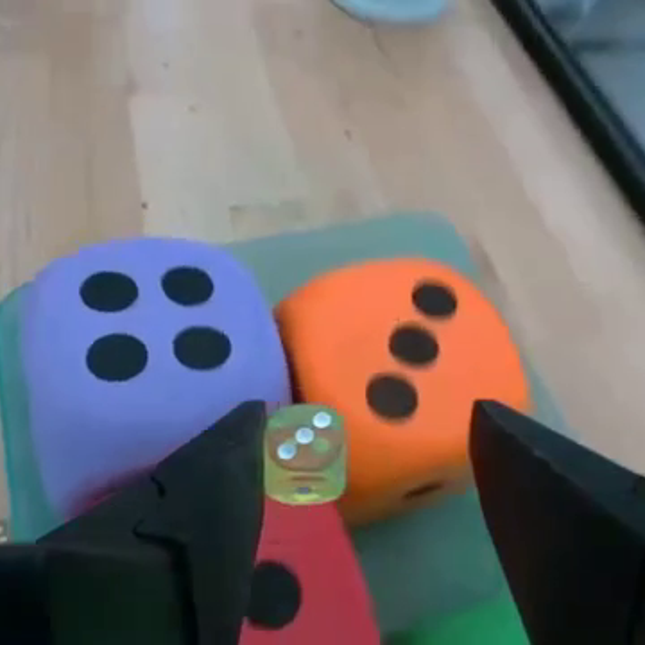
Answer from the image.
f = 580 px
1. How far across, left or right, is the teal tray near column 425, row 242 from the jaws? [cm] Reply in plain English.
The lateral shift required before the jaws line up with the teal tray near column 425, row 242 is 3.6 centimeters to the right.
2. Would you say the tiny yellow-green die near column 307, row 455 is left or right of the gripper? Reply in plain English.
The lateral correction needed for the tiny yellow-green die near column 307, row 455 is to the left.
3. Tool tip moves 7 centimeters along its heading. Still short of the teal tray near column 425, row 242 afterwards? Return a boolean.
true
